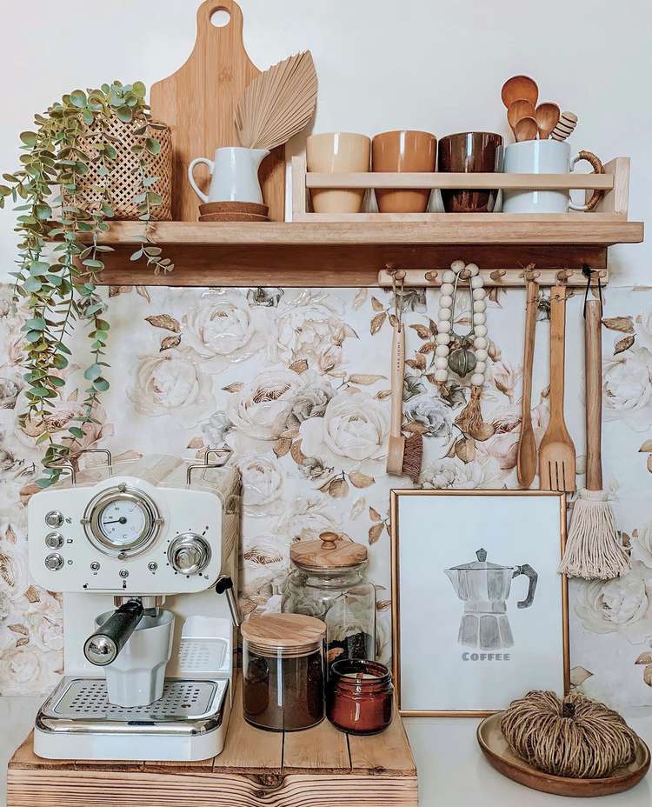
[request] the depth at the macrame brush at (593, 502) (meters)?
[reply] 1.619 meters
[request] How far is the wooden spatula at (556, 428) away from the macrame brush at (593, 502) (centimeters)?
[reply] 10.6 centimeters
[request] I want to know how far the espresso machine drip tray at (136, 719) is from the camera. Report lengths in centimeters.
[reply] 136.8 centimeters
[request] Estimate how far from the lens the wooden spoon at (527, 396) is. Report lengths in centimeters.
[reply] 162.0 centimeters
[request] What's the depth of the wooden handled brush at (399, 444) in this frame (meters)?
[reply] 1.630 meters
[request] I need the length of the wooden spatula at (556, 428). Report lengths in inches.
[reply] 10.4 inches
